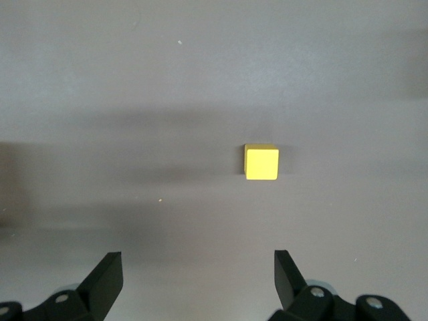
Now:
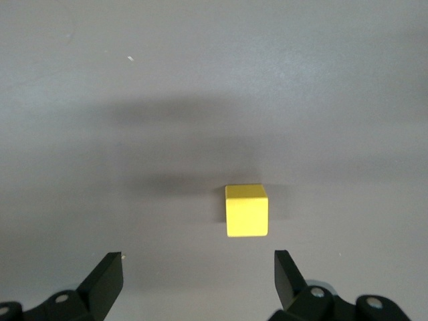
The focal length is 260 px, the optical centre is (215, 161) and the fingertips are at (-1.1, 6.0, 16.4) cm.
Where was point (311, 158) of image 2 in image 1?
[312, 125]
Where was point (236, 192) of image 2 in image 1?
[253, 147]
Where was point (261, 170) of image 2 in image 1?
[272, 132]
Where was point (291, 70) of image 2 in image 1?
[299, 57]
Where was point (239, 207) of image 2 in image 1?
[256, 156]
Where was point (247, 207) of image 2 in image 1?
[262, 156]
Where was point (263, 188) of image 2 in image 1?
[274, 146]
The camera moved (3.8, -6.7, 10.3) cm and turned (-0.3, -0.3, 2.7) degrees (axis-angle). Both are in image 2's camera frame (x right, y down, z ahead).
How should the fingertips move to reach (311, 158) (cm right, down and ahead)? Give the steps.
Match in image 1: (312, 125)
Lens distortion: small
Without the rotation = (312, 125) rotated by (0.3, 0.3, -2.7) degrees = (312, 119)
Parallax in y = 119 − 158 = -39 px
Pixels from centre = 119 − 161 = -42 px
Depth = (focal length × move down − pixels from centre × move ahead) / parallax = (260 × (-6.7) − (-42) × 10.3) / (-39) = (-1742 − (-432.6)) / (-39) = -1309.4 / (-39) = 33.6 cm
Right of the camera = (x − centre x) × depth / focal length = (311 − 215) × 33.6 / 260 = 12.4 cm
Down from the camera = (y − centre y) × depth / focal length = (158 − 161) × 33.6 / 260 = -0.4 cm
From the fingertips = (right, down, depth) − fingertips = (12.4, -0.4, 33.6) − (-1.1, 6.0, 16.4) = (13.5, -6.4, 17.2) cm
Between the fingers? no
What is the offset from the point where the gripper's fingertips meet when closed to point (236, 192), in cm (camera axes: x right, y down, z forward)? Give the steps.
Match in image 1: (253, 147)
Lens distortion: small
Without the rotation = (253, 147) rotated by (0.3, 0.3, -2.7) degrees = (254, 144)
Parallax in y = 144 − 192 = -48 px
Pixels from centre = 144 − 161 = -17 px
Depth = (focal length × move down − pixels from centre × move ahead) / parallax = (260 × (-6.7) − (-17) × 10.3) / (-48) = (-1742 − (-175.1)) / (-48) = -1566.9 / (-48) = 32.6 cm
Right of the camera = (x − centre x) × depth / focal length = (236 − 215) × 32.6 / 260 = 2.6 cm
Down from the camera = (y − centre y) × depth / focal length = (192 − 161) × 32.6 / 260 = 3.9 cm
From the fingertips = (right, down, depth) − fingertips = (2.6, 3.9, 32.6) − (-1.1, 6.0, 16.4) = (3.7, -2.1, 16.2) cm
Between the fingers? no
